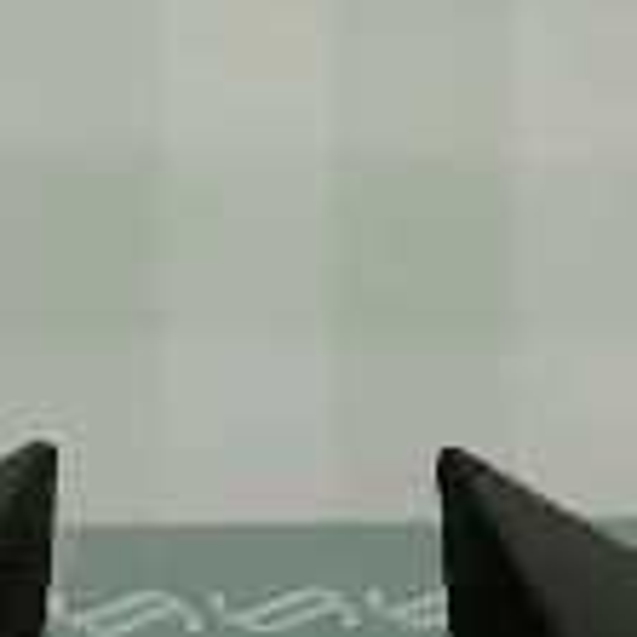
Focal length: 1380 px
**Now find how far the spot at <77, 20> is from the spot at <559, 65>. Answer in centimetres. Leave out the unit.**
10.7

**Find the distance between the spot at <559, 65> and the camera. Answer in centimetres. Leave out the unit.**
30.9

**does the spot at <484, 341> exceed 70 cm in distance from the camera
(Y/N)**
N

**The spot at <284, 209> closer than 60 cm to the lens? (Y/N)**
Y

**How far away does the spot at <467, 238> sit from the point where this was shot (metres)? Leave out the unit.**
0.308

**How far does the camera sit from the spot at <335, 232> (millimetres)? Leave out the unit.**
304

